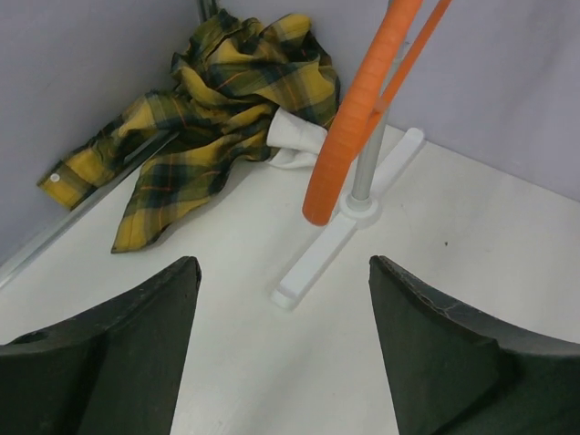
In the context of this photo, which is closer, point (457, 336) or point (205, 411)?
point (457, 336)

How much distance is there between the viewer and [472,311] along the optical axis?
0.299 ft

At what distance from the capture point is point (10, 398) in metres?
0.05

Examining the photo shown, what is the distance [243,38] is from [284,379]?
51.4cm

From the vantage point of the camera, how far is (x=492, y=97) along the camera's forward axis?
1.817ft

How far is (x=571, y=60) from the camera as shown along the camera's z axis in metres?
0.47

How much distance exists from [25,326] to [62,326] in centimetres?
51.0

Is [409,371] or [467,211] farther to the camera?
[467,211]

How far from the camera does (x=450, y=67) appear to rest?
55.9 cm

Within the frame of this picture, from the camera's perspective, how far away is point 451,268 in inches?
20.78

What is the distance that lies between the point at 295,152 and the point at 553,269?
0.40 metres

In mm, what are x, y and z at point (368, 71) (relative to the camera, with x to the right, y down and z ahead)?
(30, -56, 151)

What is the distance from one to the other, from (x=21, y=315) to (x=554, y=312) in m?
0.68

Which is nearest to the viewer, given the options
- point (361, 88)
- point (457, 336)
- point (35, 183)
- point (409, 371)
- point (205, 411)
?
point (457, 336)

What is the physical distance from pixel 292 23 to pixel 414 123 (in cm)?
25.4

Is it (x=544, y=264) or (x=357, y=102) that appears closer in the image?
(x=357, y=102)

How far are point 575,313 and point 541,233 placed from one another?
0.383ft

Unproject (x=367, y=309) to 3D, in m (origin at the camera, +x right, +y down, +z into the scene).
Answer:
(0.097, 0.116, 0.497)

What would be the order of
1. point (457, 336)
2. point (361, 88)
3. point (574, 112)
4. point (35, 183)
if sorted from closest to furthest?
point (457, 336)
point (361, 88)
point (574, 112)
point (35, 183)

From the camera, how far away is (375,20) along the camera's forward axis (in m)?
0.57

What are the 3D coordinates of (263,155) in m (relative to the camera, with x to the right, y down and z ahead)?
(-0.042, -0.096, 0.614)

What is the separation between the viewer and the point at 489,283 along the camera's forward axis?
516 millimetres

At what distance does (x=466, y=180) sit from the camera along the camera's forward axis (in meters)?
0.61
